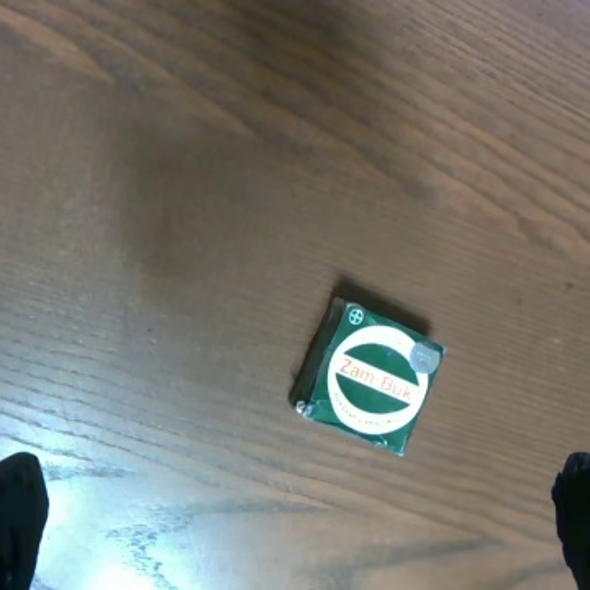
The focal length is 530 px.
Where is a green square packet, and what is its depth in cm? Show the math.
Position in the image: (374, 361)
Opposite edges: (310, 352), (425, 400)
Size in the image = √((425 − 310)² + (400 − 352)²) = 125 px
Real size ≈ 6.5 cm
Distance = focal length × real size ÷ size in the image = 530 × 6.5 ÷ 125 = 27.6 cm
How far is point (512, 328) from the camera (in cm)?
32.4
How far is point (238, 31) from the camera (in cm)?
27.4
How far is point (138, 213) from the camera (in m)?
0.26
